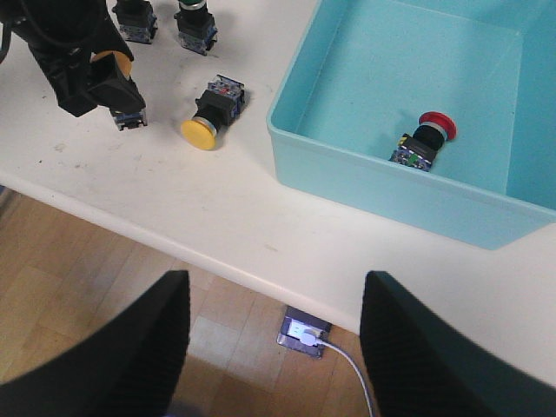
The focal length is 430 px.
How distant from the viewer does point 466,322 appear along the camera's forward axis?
1.235ft

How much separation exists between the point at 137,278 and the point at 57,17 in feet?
3.12

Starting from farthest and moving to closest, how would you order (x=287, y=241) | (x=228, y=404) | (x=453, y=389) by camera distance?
(x=228, y=404) > (x=287, y=241) > (x=453, y=389)

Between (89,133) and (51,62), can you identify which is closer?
(51,62)

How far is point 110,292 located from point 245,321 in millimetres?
360

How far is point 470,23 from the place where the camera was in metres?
0.53

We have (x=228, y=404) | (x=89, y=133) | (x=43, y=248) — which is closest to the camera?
(x=89, y=133)

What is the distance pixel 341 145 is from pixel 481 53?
216mm

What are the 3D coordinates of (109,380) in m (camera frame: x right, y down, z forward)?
(-0.025, 0.027, 0.065)

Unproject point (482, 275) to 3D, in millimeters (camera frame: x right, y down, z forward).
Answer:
(190, 71, 395)

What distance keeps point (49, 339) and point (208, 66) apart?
0.90m

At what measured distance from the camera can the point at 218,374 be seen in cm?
106.8

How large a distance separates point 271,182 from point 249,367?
2.571 ft

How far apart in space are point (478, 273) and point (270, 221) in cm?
19.7

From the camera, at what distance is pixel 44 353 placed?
1052 mm

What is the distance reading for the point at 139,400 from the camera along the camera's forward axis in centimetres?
7.7

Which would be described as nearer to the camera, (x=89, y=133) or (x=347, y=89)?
(x=89, y=133)

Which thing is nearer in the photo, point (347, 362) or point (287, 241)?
point (287, 241)

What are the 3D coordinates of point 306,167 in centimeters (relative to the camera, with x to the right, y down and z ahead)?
(2.7, -2.7, 37.4)

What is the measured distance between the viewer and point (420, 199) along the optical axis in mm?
355

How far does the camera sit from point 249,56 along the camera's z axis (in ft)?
1.65

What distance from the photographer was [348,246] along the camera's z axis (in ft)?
1.32

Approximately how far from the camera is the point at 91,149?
1.424 feet
